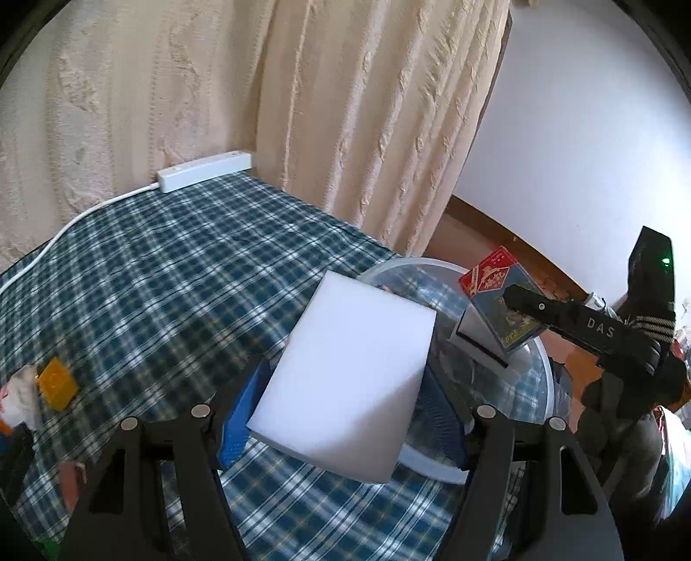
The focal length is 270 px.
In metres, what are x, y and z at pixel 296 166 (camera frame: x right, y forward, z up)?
(-0.094, 0.519, 0.258)

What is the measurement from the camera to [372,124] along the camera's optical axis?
58.2cm

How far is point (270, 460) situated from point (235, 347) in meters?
0.09

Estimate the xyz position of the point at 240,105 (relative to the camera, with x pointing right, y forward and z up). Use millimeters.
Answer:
(-175, 356, 317)

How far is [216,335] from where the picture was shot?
0.20 metres

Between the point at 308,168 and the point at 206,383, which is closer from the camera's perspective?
the point at 206,383

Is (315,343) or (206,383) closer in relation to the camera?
(315,343)

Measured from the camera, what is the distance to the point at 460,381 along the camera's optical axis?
8.36 inches

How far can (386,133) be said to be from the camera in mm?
594

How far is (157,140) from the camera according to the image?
11.51 inches

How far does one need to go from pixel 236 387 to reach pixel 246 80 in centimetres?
45.8

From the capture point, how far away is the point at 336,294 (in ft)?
0.39

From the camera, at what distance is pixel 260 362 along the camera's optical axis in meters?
0.10

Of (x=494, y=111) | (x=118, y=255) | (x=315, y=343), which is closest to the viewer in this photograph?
(x=315, y=343)

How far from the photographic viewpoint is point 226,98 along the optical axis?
1.091ft

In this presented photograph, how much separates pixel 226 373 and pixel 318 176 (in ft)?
1.54

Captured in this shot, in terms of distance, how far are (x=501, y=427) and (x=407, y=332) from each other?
0.06 metres
